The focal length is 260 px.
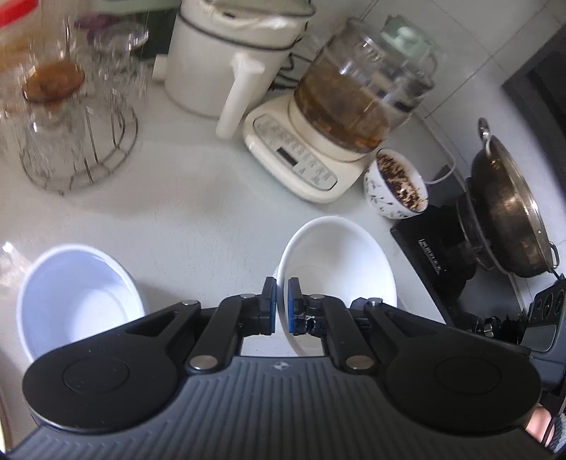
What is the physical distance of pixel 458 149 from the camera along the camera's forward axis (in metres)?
0.691

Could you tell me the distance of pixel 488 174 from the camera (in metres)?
0.389

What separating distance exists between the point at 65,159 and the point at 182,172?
148 mm

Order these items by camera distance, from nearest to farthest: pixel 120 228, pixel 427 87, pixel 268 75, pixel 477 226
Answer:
1. pixel 120 228
2. pixel 427 87
3. pixel 268 75
4. pixel 477 226

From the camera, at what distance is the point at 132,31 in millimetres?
189

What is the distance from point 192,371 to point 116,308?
20.5cm

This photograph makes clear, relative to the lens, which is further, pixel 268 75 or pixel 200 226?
pixel 268 75

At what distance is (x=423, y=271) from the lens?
0.399 metres

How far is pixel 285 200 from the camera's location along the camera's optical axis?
347 mm

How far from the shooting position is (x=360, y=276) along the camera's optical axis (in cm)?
20.8

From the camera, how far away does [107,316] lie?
0.196 m

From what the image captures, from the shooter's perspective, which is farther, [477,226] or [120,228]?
[477,226]

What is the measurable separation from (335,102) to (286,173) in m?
0.112

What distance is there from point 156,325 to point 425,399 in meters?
0.081

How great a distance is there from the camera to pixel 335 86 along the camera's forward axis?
0.296 meters

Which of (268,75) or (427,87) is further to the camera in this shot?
(268,75)

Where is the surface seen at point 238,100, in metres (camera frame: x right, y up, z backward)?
(-0.049, 0.135, -0.270)

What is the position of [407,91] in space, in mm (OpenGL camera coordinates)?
(150, 156, -264)

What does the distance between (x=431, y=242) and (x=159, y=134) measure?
48.3cm

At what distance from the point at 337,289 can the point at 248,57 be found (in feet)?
0.863

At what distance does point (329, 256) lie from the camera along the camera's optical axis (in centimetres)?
20.7

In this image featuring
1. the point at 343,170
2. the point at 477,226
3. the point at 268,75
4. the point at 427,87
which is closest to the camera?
the point at 427,87

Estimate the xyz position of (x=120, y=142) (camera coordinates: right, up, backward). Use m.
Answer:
(-0.198, 0.098, -0.270)
